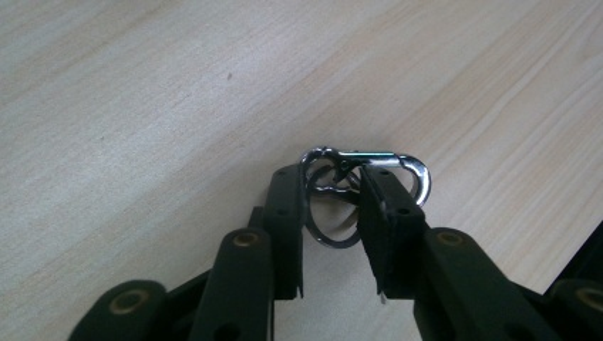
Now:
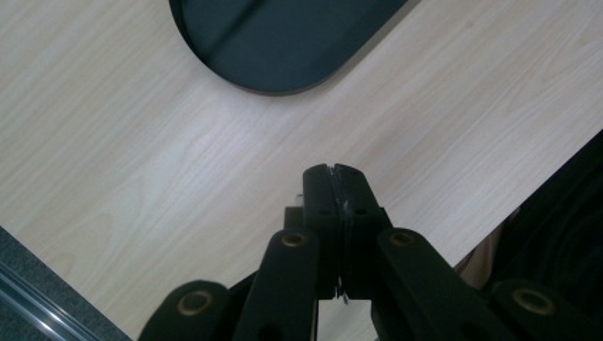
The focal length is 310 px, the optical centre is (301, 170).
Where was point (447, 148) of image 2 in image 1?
[492, 106]
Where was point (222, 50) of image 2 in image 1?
out of view
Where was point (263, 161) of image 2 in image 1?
[83, 64]
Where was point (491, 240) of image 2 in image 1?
hidden
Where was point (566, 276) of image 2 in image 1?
out of view
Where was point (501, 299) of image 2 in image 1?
on the gripper
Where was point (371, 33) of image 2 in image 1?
out of view
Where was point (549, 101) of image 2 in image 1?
out of view
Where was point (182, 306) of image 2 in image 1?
on the gripper
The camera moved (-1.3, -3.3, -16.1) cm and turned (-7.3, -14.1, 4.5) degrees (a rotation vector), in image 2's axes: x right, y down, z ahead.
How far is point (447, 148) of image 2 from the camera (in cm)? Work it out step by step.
Same point in image 1: (492, 106)
Lens distortion: small
Corrected for the turn = (492, 106) rotated by (7.3, 14.1, -4.5) degrees = (622, 21)
Parallax in x = 622 - 447 = 175 px
Pixels from centre = 622 - 301 = 321 px
Depth = (focal length * move right - pixels from centre * move ahead) / parallax = (310 * (-1.3) - 321 * (-16.1)) / 175 = (-403 - (-5168.1)) / 175 = 4765.1 / 175 = 27.2 cm
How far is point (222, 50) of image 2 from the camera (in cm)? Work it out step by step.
Same point in image 1: out of view, so can't triangulate
Depth ~ 25.2 cm
